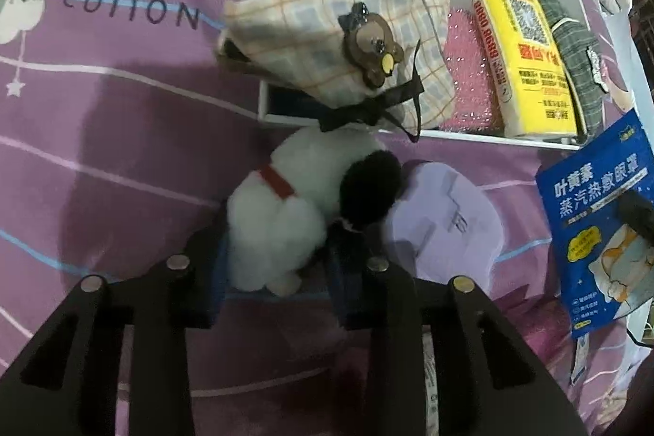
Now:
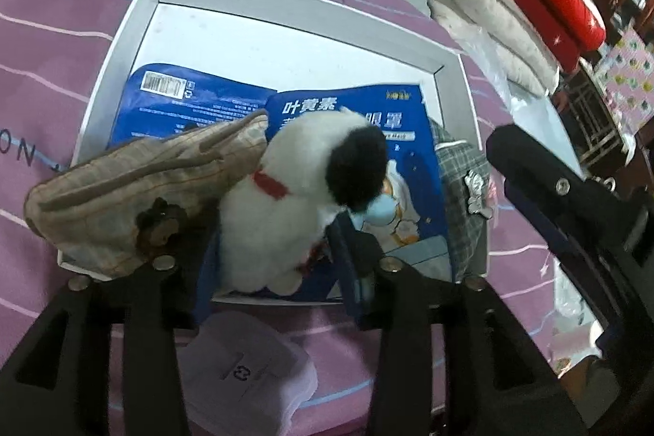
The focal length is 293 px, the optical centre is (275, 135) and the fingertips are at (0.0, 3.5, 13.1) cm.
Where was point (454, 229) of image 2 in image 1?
[580, 95]
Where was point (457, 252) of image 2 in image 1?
[586, 115]
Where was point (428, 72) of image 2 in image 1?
out of view
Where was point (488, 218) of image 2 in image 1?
[605, 91]
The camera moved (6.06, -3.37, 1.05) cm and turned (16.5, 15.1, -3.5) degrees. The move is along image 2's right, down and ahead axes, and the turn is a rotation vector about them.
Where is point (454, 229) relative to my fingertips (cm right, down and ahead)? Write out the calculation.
Same point in image 1: (580, 95)
Lens distortion: too large to triangulate
Depth by eye ≈ 14.3 cm
Right of the camera ≈ 10.6 cm
Down from the camera ≈ 5.6 cm
From the fingertips = (right, down, depth) − fingertips = (10.6, 5.6, 14.3) − (0.0, 3.5, 13.1) = (10.6, 2.1, 1.2) cm
Would closing now pinch that exact spot? no
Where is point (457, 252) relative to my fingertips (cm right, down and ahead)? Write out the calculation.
Same point in image 1: (586, 115)
Lens distortion: too large to triangulate
Depth by eye ≈ 13.7 cm
Right of the camera ≈ 10.6 cm
Down from the camera ≈ 6.9 cm
From the fingertips = (right, down, depth) − fingertips = (10.6, 6.9, 13.7) − (0.0, 3.5, 13.1) = (10.6, 3.4, 0.6) cm
Would closing now pinch that exact spot? no
